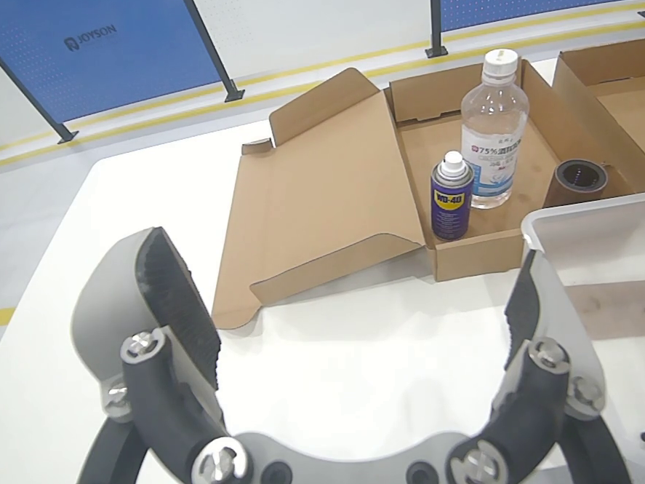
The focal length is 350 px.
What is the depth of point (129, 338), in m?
0.084
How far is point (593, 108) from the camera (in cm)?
44.2
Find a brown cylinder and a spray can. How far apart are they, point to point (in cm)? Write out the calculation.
Brown cylinder: pixel (577, 181), depth ≈ 37.2 cm
Spray can: pixel (451, 181), depth ≈ 35.3 cm
Gap across the image ≈ 14.4 cm
Depth gap = 37.2 - 35.3 = 1.9 cm
Straight-line distance = sqrt(gap across the image^2 + depth gap^2) = sqrt(14.4^2 + 1.9^2) = 14.5 cm
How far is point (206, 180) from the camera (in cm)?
59.7
